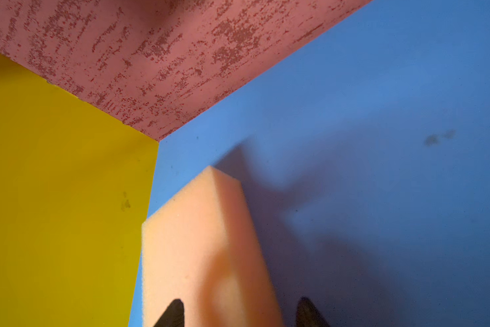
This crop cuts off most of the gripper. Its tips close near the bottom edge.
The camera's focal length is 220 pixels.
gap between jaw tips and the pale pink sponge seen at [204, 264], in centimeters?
Roughly 2.6 centimetres
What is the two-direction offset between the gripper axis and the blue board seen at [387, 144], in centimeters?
Right: 7.0 centimetres, then up: 5.7 centimetres
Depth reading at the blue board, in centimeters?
Roughly 10.1 centimetres
